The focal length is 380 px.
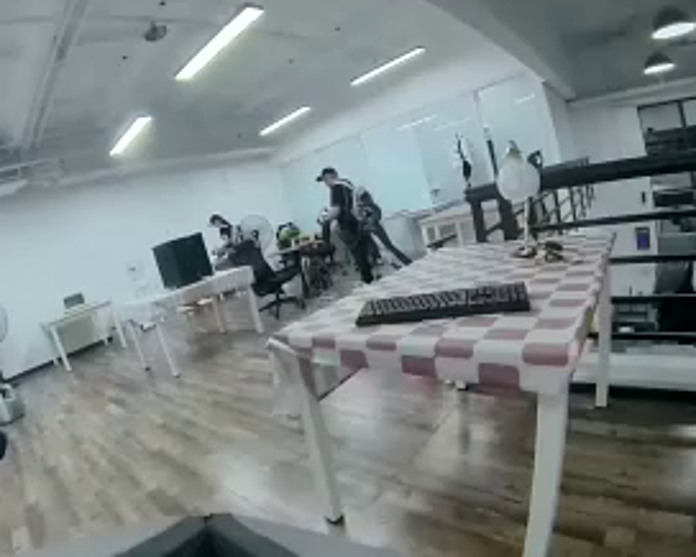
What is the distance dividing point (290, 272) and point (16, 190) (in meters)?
4.495

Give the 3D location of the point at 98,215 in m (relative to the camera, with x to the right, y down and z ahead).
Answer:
(-4.028, -1.173, 5.510)

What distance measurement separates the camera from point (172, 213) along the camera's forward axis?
255.30 inches

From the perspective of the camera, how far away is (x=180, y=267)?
3679 mm

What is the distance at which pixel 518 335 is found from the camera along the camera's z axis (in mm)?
827

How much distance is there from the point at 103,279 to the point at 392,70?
6.076 m

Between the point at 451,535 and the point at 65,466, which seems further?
the point at 65,466

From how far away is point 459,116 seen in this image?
6.437m

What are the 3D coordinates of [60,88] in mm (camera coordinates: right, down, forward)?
(-3298, -2528, 3682)

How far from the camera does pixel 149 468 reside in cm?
179.6

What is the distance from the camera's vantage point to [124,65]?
13.164ft

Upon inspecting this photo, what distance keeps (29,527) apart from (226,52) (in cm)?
580.2

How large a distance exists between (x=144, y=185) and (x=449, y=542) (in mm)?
6830

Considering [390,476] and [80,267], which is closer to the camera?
[390,476]

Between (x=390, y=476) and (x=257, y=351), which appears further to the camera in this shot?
(x=257, y=351)

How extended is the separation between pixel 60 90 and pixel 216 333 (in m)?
3.759

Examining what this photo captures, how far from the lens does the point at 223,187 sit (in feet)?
24.053

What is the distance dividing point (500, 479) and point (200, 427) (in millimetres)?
1734

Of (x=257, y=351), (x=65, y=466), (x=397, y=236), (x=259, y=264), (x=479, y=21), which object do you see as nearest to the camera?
(x=65, y=466)

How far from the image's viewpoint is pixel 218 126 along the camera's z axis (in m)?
7.408

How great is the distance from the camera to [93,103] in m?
4.479

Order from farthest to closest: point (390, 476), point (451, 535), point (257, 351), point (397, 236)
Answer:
point (397, 236)
point (257, 351)
point (390, 476)
point (451, 535)

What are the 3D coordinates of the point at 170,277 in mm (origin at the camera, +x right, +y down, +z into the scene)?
(-1823, -44, 3738)
